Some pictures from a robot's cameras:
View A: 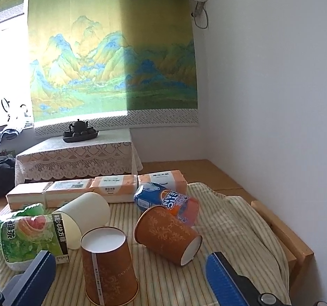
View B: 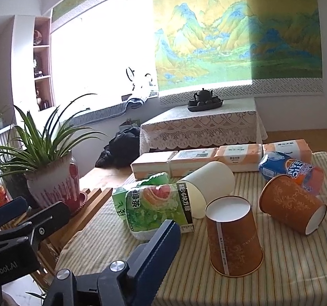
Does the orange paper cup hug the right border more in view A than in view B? no
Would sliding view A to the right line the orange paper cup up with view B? yes
